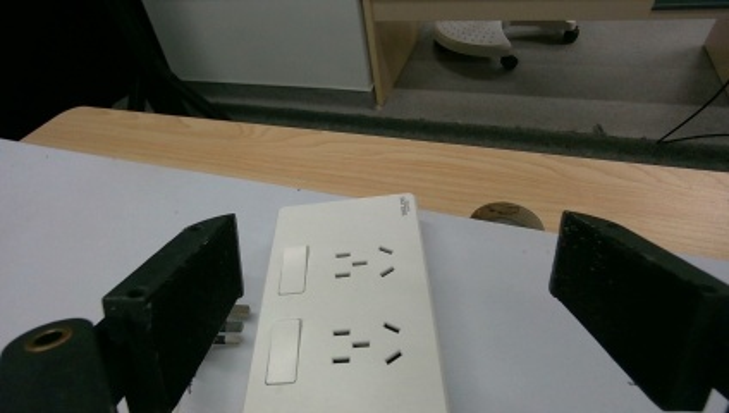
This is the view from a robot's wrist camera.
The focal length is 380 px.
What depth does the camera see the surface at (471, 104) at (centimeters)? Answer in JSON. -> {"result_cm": 143.6}
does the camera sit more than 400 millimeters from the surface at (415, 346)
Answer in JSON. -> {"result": false}
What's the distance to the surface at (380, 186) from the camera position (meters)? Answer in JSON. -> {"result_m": 0.304}
